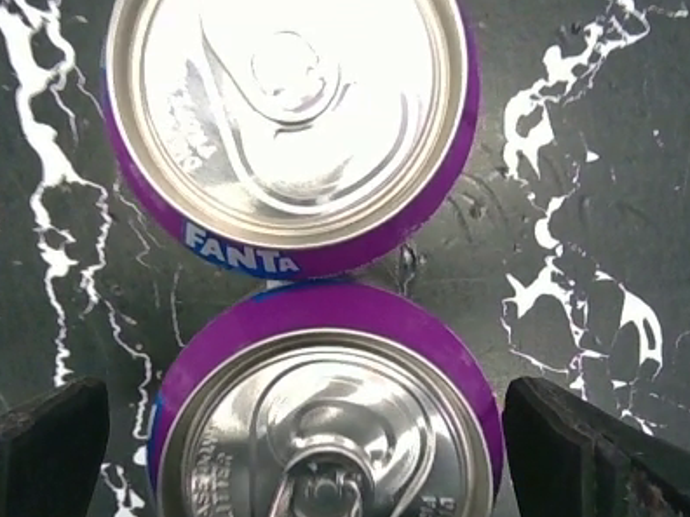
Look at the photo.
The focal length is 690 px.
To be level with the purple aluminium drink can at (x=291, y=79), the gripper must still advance 9 millimetres.
